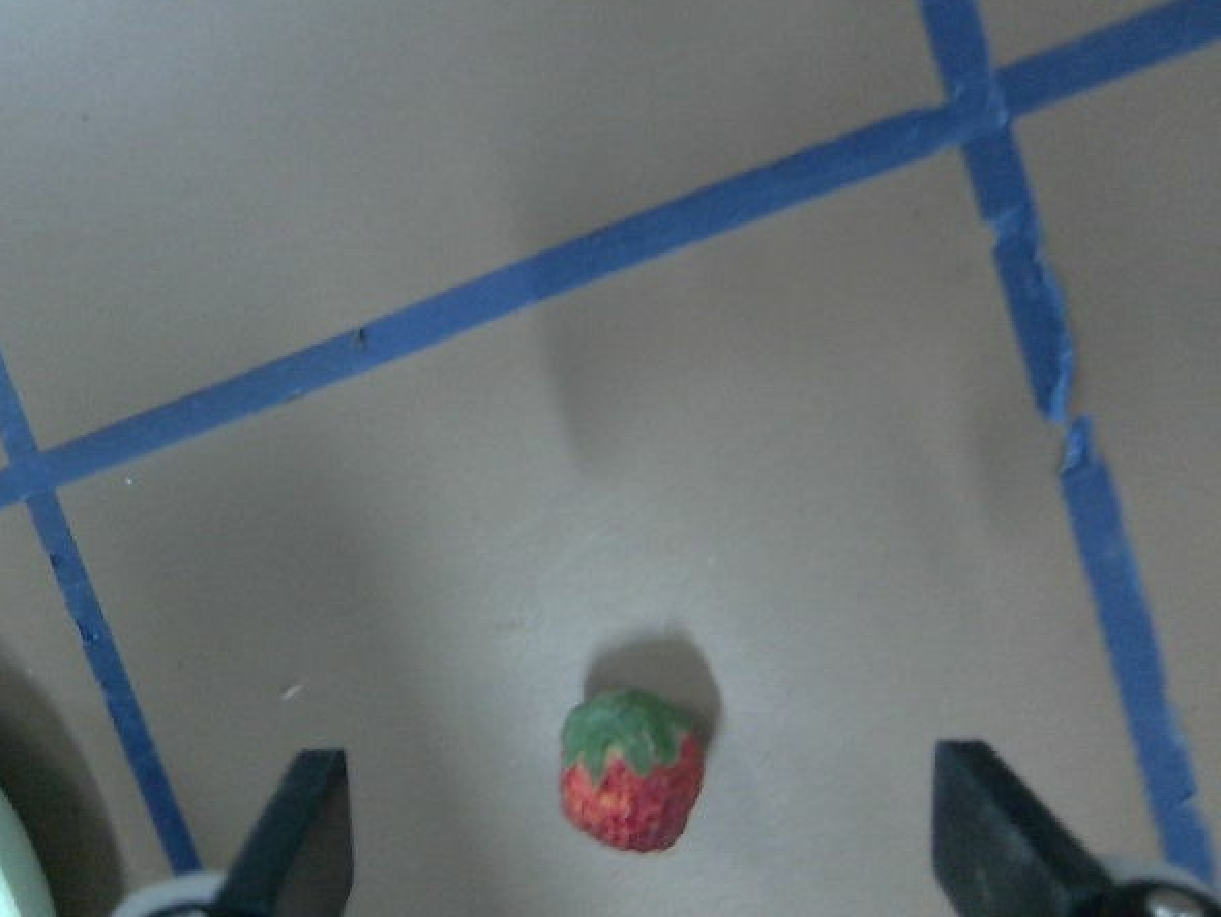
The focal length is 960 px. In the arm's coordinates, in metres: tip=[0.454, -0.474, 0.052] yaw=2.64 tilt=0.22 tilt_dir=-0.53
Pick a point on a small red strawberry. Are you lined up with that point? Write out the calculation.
Small red strawberry: at (634, 762)
Going straight down, the gripper lands at: (673, 659)
Error right in the picture ≈ -0.007 m
Error up in the picture ≈ -0.017 m
Picture right, in the arm's axes = (cos(yaw), sin(yaw)) = (cos(2.64), sin(2.64)) = (-0.877, 0.481)
Picture up, in the arm's axes = (-sin(yaw), cos(yaw)) = (-0.481, -0.877)
Move = error right * picture right + error up * picture up = -0.007 * (-0.877, 0.481) + (-0.017) * (-0.481, -0.877) = (0.014, 0.012) m
New position = tip + move = (0.454, -0.474) + (0.014, 0.012) = (0.468, -0.462) m
Distance to move = sqrt(0.014^2 + 0.012^2) = 0.018 m
Lined up (within 0.02 m)? 0.018 < 0.02, so yes
